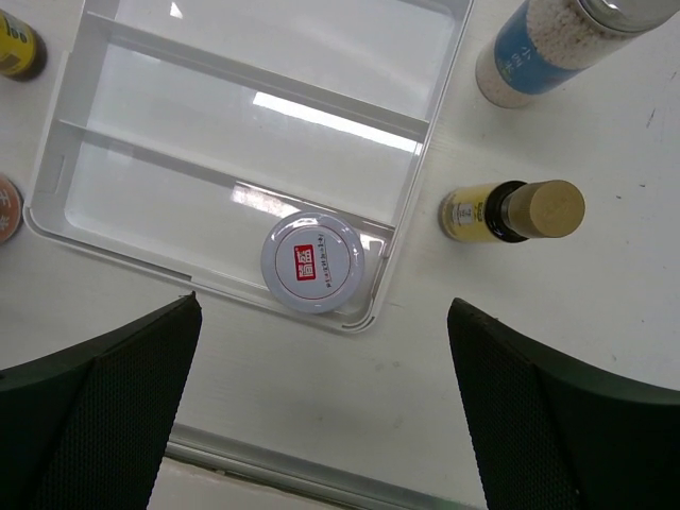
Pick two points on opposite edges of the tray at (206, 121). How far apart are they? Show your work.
True span: about 27.4 cm
Edges: (59, 69), (418, 170)
Span in pixels = sqrt((418 - 59)^2 + (170 - 69)^2) = 373 px
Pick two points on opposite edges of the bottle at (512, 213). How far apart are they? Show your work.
True span: about 3.6 cm
Edges: (512, 181), (512, 242)
Span in pixels = 242 - 181 = 61 px
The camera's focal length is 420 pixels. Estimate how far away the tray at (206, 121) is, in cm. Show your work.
Depth = focal length * true span / span in pixels = 420 * 27.4 / 373 = 30.9 cm
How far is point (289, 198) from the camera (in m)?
0.337
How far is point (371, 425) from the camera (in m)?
0.364
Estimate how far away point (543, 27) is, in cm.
23.4
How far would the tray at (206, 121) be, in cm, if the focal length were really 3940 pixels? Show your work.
Depth = focal length * true span / span in pixels = 3940 * 27.4 / 373 = 289.4 cm
